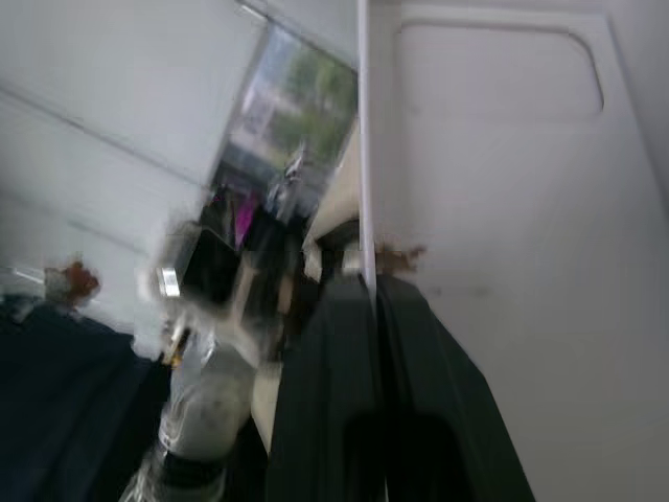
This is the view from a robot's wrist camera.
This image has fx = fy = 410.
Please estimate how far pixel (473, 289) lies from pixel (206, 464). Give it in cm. Close to 24.2 cm.
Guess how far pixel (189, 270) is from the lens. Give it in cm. Roughly 19.1 cm.
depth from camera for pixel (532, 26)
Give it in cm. It's 17.2 cm away.
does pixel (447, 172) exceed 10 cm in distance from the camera Yes.
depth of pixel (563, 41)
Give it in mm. The depth is 173 mm.
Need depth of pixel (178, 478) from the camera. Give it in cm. 27.3 cm, roughly.
